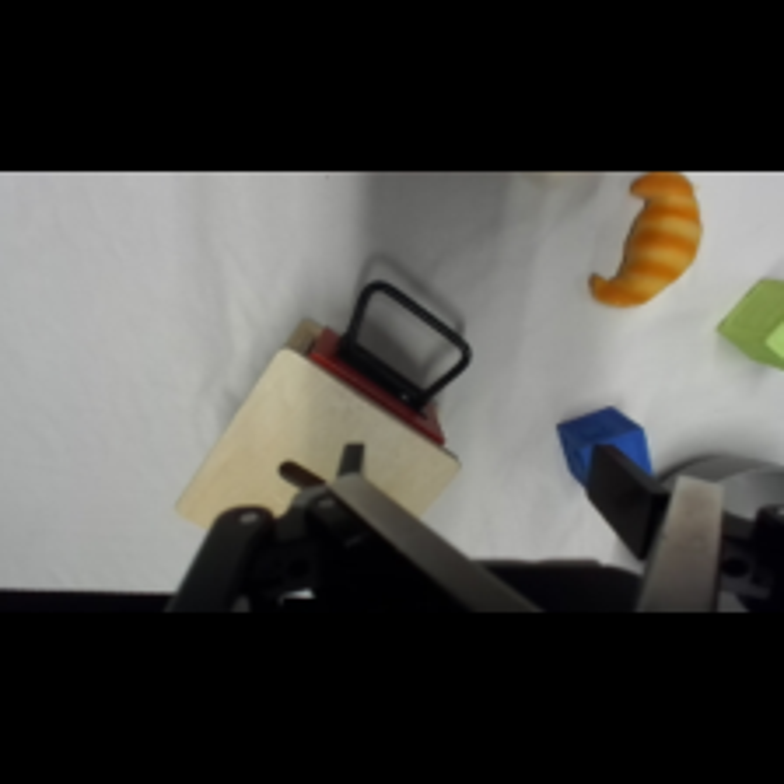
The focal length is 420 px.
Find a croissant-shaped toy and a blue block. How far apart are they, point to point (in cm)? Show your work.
Croissant-shaped toy: pixel (663, 243), depth: about 34.1 cm
Blue block: pixel (582, 435), depth: about 39.6 cm
Offset across the image: about 16.6 cm
Depth offset = 39.6 - 34.1 = 5.5 cm
Distance = sqrt(offset across the image^2 + depth offset^2) = sqrt(16.6^2 + 5.5^2) = 17.5 cm
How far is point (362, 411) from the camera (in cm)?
29.6
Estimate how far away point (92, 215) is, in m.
0.346
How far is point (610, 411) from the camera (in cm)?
41.5
